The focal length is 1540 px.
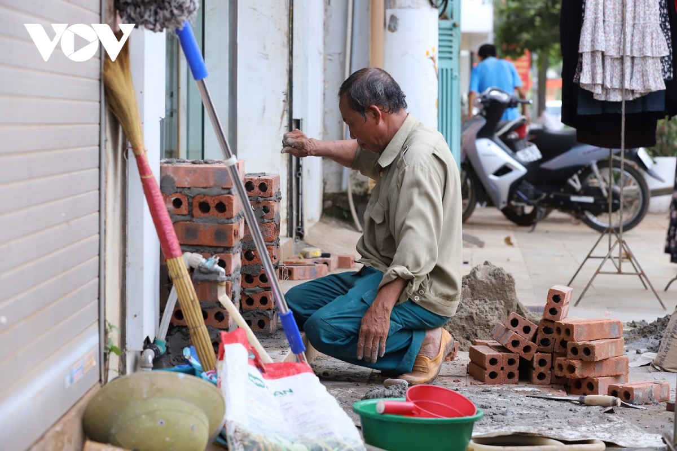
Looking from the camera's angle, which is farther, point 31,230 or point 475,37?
point 475,37

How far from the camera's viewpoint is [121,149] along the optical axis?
18.0ft

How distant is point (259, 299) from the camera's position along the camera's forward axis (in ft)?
25.0

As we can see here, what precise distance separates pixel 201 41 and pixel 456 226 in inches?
136

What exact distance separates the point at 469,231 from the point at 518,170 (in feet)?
3.25

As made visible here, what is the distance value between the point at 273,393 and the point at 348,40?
36.1ft

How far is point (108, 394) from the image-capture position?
4.66 meters

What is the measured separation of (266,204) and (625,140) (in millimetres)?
5231

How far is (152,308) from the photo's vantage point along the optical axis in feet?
19.6

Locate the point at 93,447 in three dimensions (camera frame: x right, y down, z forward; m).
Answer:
(-0.69, 0.63, 4.34)

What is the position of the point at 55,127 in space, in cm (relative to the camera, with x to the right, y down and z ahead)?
(-81, -28, 441)

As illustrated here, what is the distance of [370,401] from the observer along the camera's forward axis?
5.47 metres

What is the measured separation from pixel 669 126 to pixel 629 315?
13.8 meters

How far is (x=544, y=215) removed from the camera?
20.8 metres

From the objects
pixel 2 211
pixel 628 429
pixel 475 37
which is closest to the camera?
pixel 2 211

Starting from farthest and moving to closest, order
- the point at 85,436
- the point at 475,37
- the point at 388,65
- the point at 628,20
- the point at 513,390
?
the point at 475,37, the point at 388,65, the point at 628,20, the point at 513,390, the point at 85,436

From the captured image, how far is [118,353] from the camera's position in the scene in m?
5.44

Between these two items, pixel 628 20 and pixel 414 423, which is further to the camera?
pixel 628 20

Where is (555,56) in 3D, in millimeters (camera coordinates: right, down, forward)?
(6456, -5033, 45750)

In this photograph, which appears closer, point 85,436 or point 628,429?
point 85,436

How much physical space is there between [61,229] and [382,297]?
2362 mm

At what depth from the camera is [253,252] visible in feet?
25.0

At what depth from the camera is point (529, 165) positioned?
18.9 m
